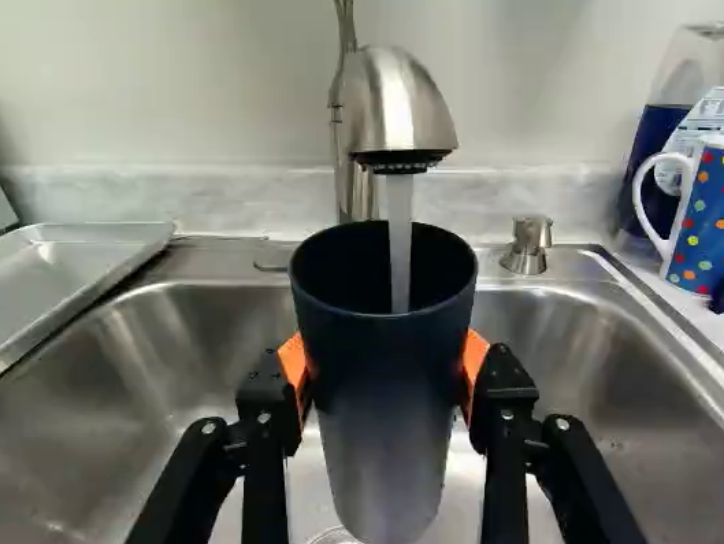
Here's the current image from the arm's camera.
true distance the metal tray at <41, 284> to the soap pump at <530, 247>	55.8cm.
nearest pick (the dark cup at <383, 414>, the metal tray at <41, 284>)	The dark cup.
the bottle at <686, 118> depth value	29.9cm.
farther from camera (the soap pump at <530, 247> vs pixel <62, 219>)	Pixel <62, 219>.
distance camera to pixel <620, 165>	39.5cm.
